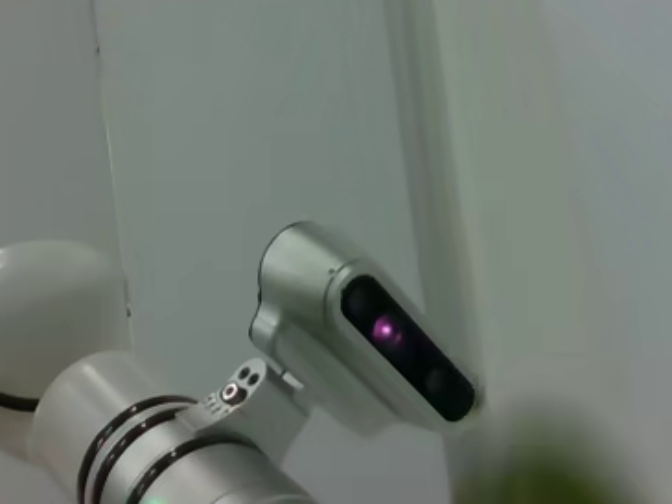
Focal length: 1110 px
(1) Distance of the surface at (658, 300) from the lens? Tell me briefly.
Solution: Roughly 2.6 ft from the viewpoint.
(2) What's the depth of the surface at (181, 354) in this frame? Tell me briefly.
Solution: That's 4.7 ft.
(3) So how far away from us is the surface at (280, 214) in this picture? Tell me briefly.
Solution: Looks like 4.7 ft.
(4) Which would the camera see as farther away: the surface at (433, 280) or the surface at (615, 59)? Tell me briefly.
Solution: I think the surface at (433, 280).
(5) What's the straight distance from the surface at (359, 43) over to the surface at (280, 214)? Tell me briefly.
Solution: They're about 0.8 ft apart.
